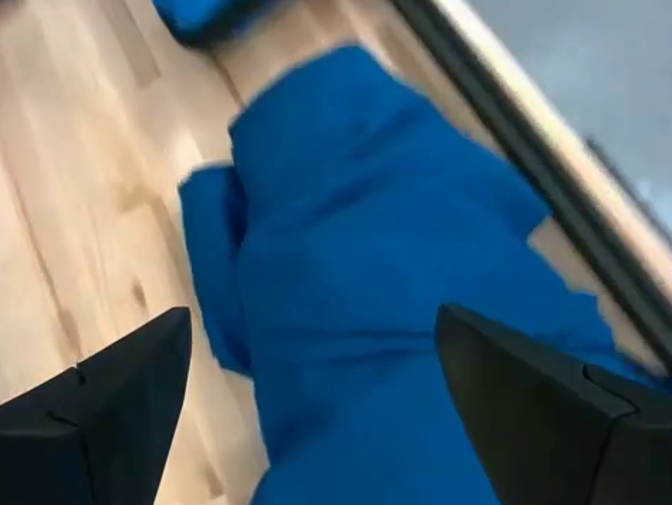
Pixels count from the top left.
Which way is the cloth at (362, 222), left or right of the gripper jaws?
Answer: Pretty sure it's right.
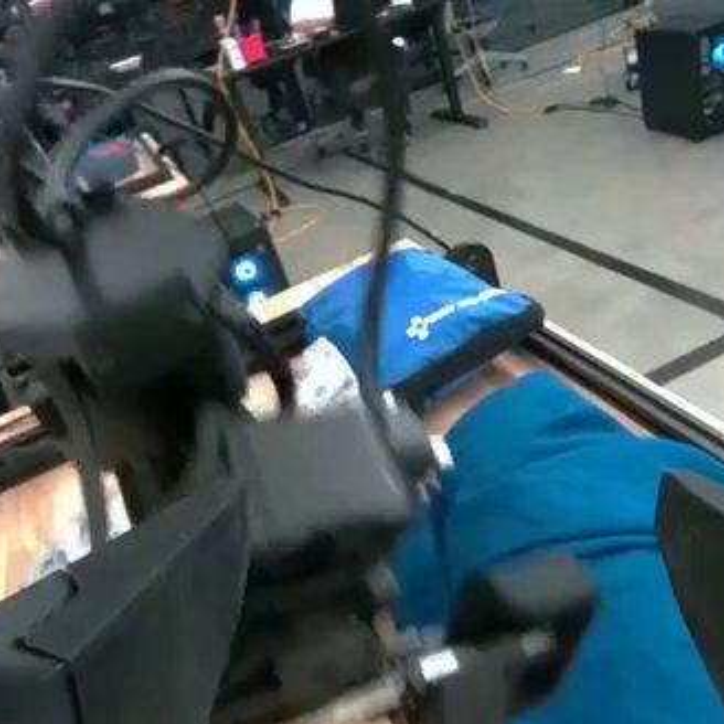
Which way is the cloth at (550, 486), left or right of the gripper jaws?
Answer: Pretty sure it's right.
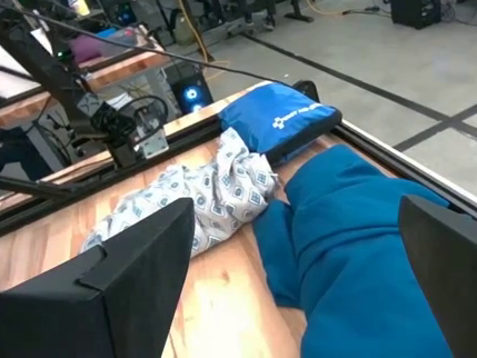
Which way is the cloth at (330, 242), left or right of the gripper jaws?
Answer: Pretty sure it's right.
